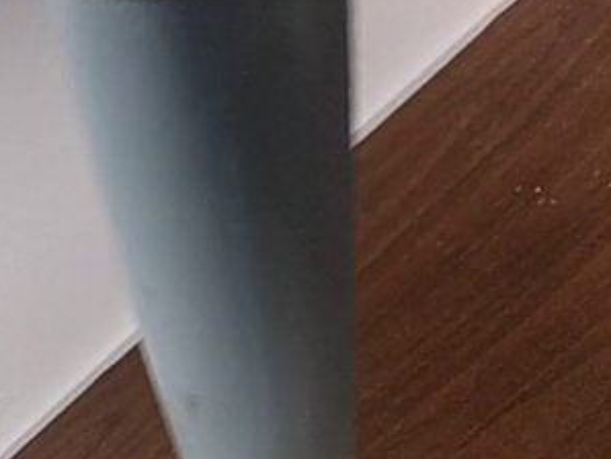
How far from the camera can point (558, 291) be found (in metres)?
0.305

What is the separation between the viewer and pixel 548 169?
0.353 metres

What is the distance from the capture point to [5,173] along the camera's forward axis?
41.4 cm

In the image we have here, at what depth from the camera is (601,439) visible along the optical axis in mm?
251

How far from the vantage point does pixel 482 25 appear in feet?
1.541

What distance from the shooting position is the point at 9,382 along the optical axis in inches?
18.96

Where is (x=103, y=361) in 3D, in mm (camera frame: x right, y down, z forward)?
(-147, 97, 484)

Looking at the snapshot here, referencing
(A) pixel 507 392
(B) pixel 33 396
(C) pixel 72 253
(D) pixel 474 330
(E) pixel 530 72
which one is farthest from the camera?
(B) pixel 33 396

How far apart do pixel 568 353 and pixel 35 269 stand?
0.344 meters

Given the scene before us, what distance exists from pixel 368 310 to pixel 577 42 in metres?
0.213

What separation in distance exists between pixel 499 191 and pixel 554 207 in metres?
0.037

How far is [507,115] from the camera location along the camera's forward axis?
0.396 m

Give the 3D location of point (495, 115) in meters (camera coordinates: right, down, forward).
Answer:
(0.115, -0.068, 0.403)

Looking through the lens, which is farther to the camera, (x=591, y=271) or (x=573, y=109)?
(x=573, y=109)

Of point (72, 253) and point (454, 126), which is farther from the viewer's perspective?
point (72, 253)

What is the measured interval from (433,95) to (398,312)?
168 millimetres

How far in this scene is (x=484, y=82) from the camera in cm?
42.7

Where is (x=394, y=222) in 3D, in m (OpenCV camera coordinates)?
(0.052, -0.004, 0.399)

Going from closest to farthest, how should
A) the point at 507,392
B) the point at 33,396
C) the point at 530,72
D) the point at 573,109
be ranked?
the point at 507,392 → the point at 573,109 → the point at 530,72 → the point at 33,396

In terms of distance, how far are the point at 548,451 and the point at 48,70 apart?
34.7 cm

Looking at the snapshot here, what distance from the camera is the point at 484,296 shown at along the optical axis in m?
0.330
